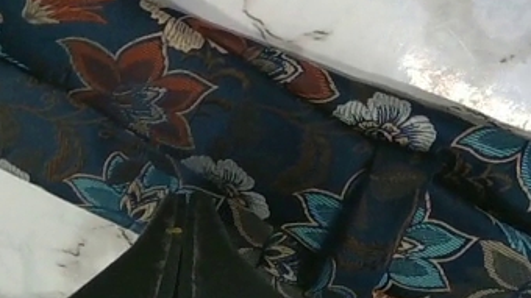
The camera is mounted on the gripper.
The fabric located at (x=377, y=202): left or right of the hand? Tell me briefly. From the hand's current position, the fabric located at (x=377, y=202) is to the right.
